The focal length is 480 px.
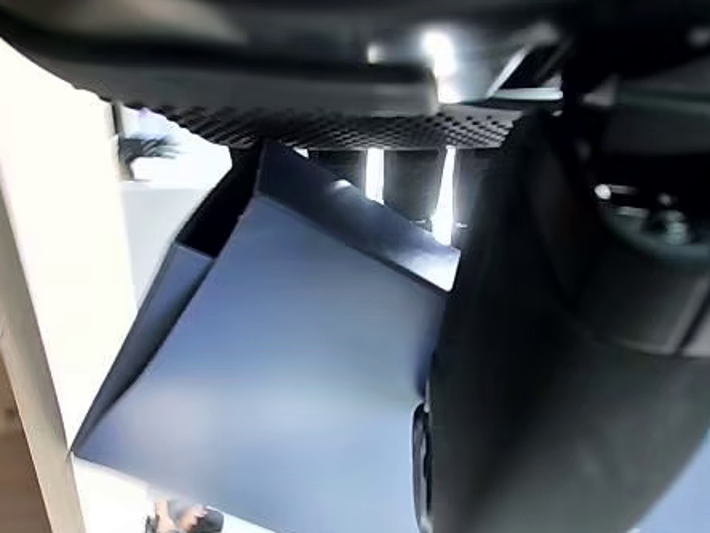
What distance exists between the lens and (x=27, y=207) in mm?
162

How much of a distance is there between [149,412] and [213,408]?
0.048ft

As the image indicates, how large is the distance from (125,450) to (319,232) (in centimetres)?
8.2

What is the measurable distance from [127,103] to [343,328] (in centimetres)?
5.5

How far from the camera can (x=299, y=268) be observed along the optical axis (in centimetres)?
9.0

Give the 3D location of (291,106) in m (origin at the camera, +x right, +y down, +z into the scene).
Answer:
(-0.008, -0.020, 0.062)

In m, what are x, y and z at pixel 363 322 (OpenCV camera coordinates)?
(0.002, 0.011, 0.097)

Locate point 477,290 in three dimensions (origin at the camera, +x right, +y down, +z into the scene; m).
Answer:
(0.016, 0.003, 0.062)

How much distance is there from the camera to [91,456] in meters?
0.12

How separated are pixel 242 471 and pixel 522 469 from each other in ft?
0.34

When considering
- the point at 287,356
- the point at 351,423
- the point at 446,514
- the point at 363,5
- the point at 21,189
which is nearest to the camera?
the point at 363,5

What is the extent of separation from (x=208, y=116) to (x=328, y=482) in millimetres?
112

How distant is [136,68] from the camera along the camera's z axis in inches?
2.21

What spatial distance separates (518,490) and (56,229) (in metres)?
0.21

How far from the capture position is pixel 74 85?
6.2 cm

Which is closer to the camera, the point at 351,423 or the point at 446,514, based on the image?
the point at 446,514

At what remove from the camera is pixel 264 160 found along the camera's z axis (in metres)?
0.09

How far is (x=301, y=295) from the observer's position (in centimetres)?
9.4

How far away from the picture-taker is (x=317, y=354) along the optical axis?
10.3cm

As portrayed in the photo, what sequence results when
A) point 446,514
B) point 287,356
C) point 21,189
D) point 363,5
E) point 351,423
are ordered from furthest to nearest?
point 21,189 > point 351,423 > point 287,356 > point 446,514 > point 363,5

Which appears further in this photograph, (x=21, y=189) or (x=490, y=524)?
(x=21, y=189)

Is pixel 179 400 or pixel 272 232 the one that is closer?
pixel 272 232

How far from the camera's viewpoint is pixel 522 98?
0.07 meters
